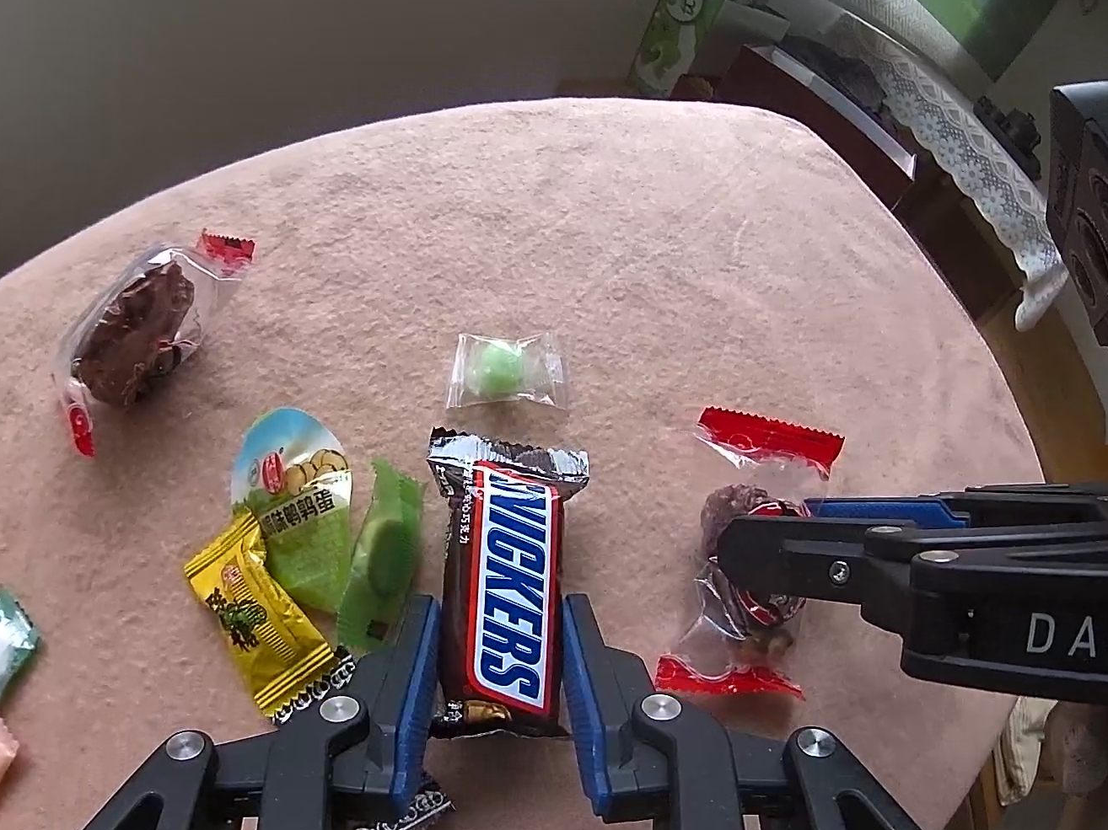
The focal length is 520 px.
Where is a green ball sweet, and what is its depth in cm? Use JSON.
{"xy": [497, 374], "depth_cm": 14.4}
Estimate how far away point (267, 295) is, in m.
0.152
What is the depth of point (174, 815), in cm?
5.0
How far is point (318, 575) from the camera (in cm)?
11.8
